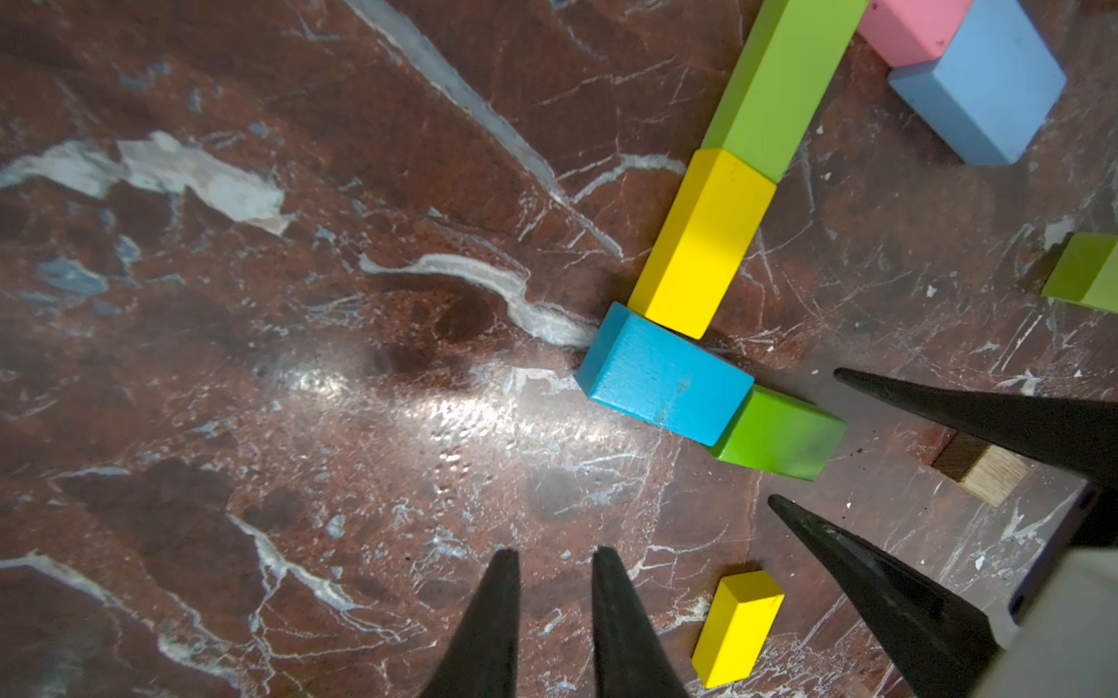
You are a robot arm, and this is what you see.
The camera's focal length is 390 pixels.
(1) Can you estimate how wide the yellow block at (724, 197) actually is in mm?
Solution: 28 mm
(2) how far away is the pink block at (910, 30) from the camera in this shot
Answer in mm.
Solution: 116 mm
